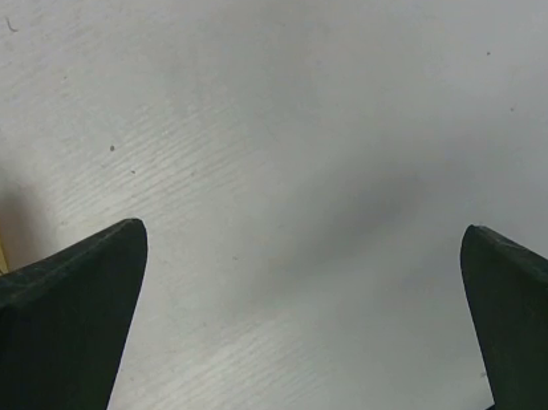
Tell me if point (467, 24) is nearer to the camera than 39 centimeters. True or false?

True.

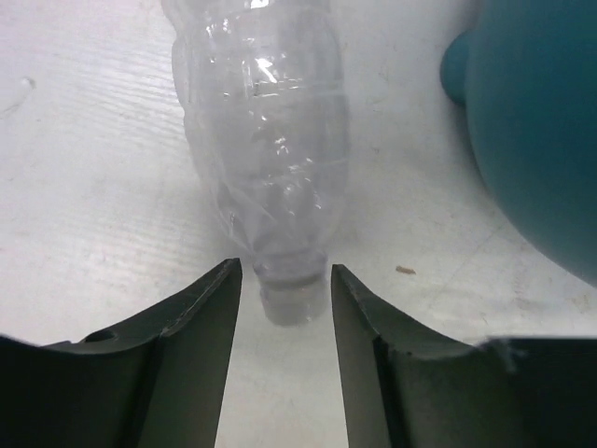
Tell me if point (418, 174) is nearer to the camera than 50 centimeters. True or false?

True.

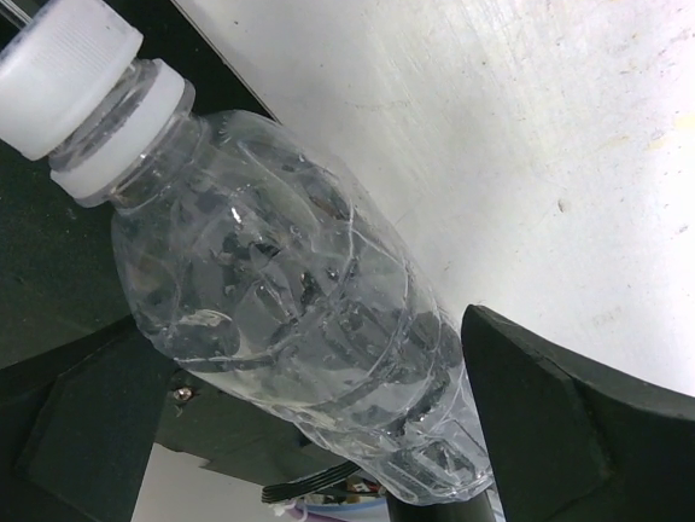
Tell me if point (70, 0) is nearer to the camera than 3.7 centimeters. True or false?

False.

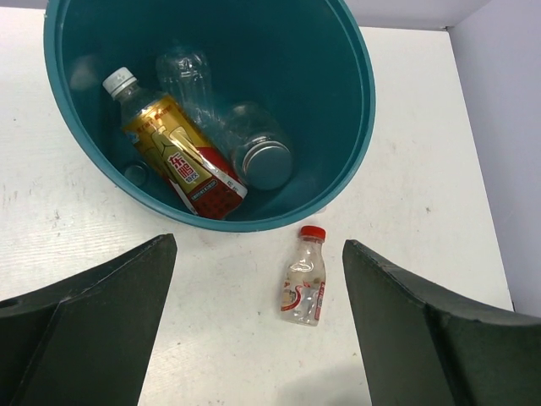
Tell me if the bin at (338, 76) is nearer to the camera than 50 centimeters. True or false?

True.

